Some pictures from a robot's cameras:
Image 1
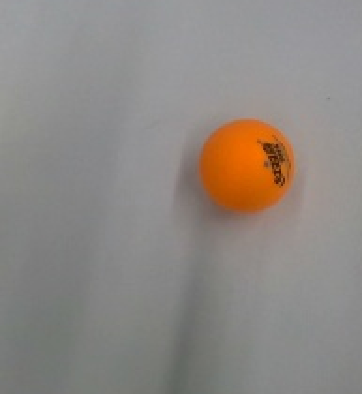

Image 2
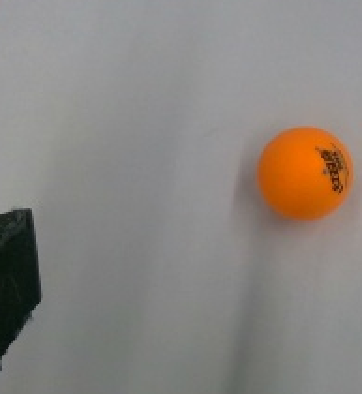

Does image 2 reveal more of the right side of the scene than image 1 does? no
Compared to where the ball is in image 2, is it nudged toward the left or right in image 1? left
